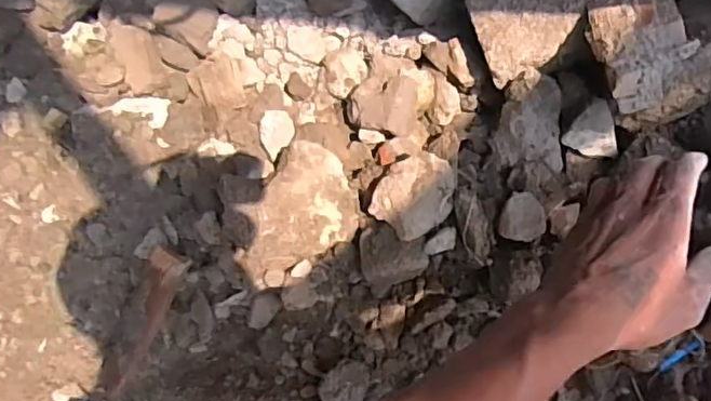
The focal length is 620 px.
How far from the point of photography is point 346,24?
668 millimetres

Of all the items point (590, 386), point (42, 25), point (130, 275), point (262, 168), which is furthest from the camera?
point (42, 25)

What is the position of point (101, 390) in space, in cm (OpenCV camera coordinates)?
(-26.4, 19.9, 67.9)

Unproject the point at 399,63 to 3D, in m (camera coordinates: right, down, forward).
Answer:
(0.046, -0.140, 0.630)

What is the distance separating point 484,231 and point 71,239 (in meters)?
0.467

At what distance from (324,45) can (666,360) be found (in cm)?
44.5

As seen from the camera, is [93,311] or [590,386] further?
[93,311]

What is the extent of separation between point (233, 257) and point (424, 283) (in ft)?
0.610

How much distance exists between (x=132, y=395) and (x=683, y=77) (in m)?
0.599

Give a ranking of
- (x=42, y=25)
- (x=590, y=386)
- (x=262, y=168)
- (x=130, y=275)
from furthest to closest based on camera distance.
(x=42, y=25) → (x=130, y=275) → (x=262, y=168) → (x=590, y=386)

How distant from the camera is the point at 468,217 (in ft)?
1.673

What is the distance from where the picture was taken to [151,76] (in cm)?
71.3

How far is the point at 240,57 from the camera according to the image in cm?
68.5

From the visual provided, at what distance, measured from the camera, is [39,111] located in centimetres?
71.6

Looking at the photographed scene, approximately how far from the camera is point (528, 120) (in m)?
0.538

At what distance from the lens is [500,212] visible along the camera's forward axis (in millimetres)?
508

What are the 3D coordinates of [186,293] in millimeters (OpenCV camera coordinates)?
(-170, 94, 650)

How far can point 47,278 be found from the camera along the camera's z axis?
0.710 m

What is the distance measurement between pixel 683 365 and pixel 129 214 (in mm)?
536

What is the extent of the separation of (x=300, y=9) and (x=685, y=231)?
46.0 centimetres

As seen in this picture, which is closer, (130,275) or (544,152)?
(544,152)

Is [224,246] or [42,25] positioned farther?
[42,25]

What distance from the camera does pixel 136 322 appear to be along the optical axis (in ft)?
2.046
